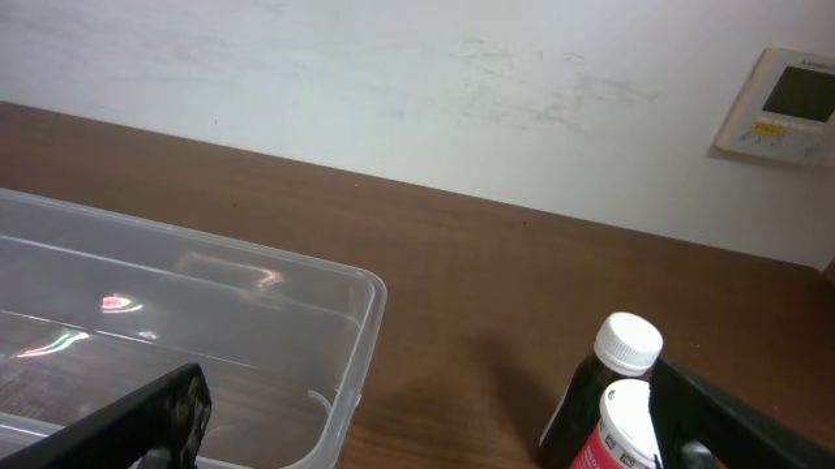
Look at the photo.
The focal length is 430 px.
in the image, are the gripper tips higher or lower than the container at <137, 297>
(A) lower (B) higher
A
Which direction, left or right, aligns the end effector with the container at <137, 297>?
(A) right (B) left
B
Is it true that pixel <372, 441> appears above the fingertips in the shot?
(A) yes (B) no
B
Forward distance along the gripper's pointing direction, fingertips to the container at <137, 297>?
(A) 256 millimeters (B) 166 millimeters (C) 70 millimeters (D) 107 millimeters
B
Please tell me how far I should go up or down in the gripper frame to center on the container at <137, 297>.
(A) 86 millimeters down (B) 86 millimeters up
A
